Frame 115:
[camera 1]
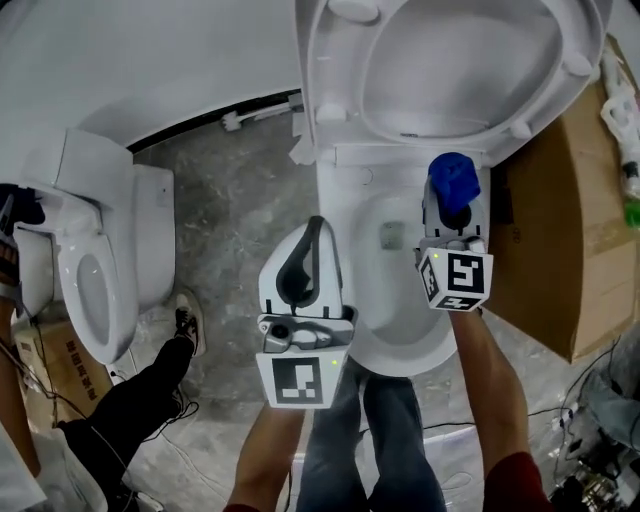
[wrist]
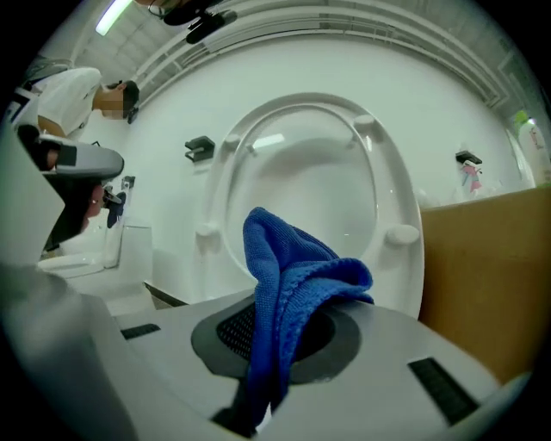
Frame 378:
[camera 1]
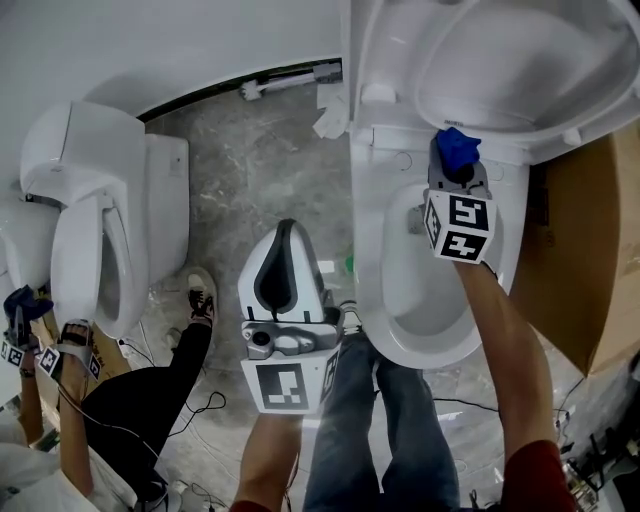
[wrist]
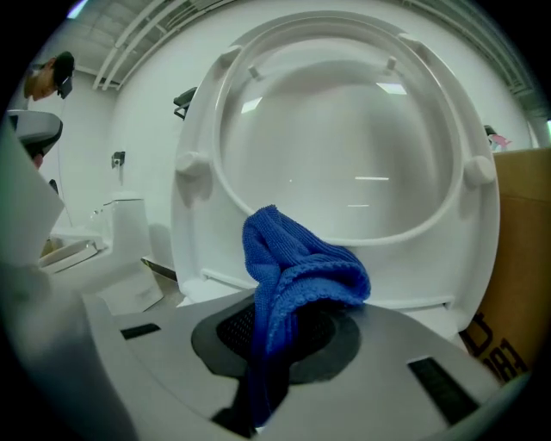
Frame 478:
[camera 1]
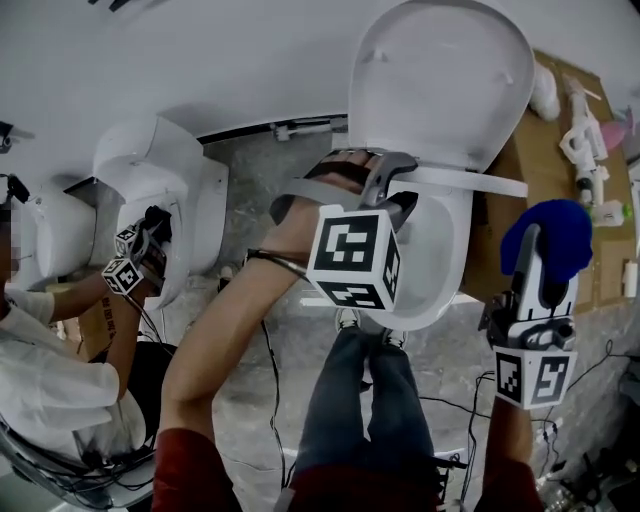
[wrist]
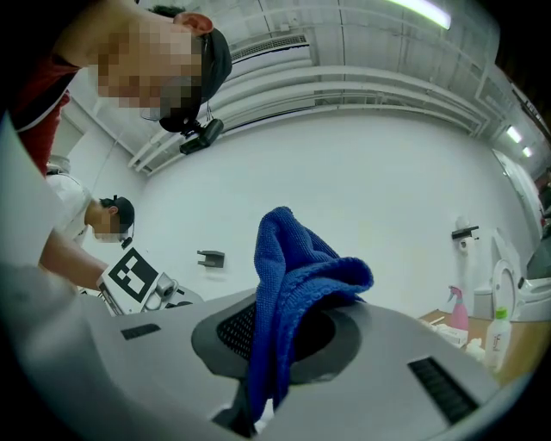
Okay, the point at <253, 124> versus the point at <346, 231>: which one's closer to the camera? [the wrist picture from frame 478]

point at <346, 231>

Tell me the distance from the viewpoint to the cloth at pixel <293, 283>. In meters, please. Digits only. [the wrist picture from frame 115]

0.080

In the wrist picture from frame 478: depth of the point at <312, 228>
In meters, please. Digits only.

0.773

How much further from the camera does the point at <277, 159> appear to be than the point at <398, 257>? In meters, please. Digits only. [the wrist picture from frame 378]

0.061

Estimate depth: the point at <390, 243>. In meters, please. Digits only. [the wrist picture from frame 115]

0.172

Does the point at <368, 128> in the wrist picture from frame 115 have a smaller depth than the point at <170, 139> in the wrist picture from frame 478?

Yes.

